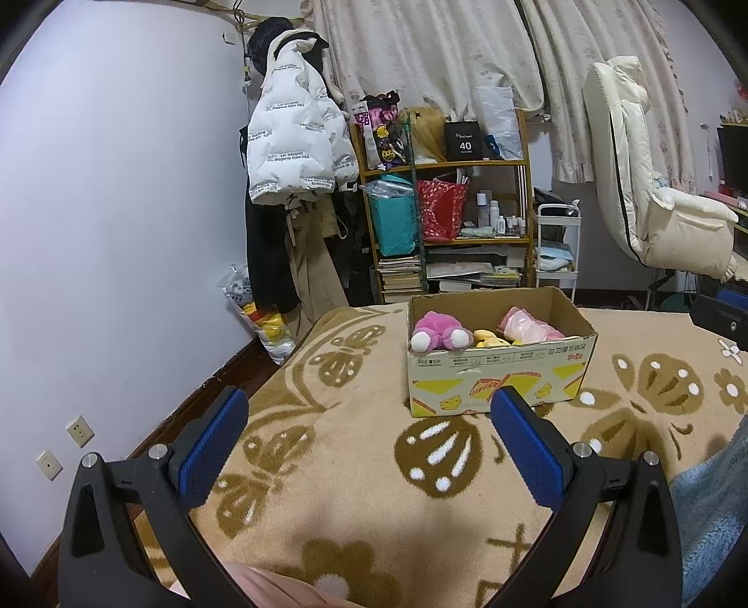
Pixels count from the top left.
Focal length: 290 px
I'm curious how wide the bright pink plush toy is. I need it in centimetres. Number only. 5
Work out how far the cardboard box at (448,383) is from the camera's viewpoint. I need it in centimetres. Number only. 32
Give an estimate of the distance between the cardboard box at (448,383) and the bright pink plush toy at (437,330). I need it in centimetres. Number only. 7
farther from camera: the white cart or the beige butterfly-patterned blanket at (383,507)? white cart
Report the point-to-point distance between the beige butterfly-patterned blanket at (383,507) and the white cart at (543,220). I need it in centimetres. Number only. 111
What's the depth to the bright pink plush toy, in centimetres? Number only. 31
